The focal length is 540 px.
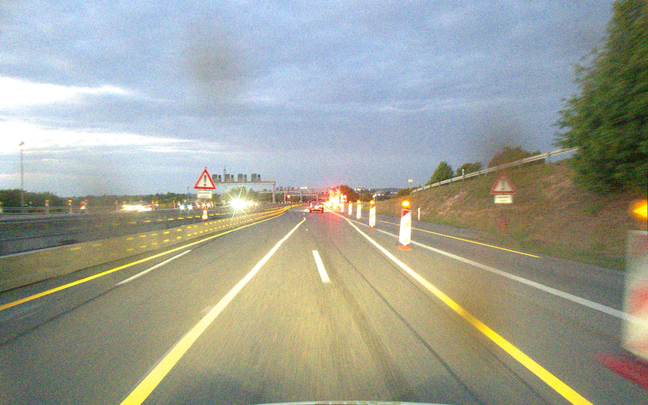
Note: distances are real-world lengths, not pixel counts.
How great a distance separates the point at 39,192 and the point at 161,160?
54115mm

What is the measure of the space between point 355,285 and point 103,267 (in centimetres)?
597

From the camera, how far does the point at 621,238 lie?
1908 cm

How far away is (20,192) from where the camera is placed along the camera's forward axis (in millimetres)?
64739

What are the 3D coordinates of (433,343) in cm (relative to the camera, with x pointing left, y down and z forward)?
(-113, 150, 592)

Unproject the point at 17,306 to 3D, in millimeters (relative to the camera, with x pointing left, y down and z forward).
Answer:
(4341, 1421, 7591)

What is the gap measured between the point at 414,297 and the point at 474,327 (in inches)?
80.7

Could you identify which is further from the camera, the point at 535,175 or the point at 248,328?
the point at 535,175

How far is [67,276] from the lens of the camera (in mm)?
10504

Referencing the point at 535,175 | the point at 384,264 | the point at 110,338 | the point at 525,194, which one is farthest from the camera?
the point at 535,175

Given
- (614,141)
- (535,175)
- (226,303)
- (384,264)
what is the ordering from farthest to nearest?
(535,175)
(614,141)
(384,264)
(226,303)

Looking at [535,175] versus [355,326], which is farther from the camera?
[535,175]

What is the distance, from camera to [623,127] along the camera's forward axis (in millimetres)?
20664

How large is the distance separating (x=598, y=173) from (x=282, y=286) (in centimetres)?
1724

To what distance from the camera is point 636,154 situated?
66.5ft

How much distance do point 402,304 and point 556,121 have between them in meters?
20.6

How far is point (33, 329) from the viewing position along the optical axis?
20.5 feet

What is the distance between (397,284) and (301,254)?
5.49 meters

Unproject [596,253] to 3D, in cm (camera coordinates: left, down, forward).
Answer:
(-824, 161, 1681)

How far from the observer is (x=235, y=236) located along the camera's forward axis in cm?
2265

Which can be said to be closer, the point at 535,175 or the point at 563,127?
the point at 563,127

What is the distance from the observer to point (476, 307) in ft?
25.6

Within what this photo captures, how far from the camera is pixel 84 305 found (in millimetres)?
7715
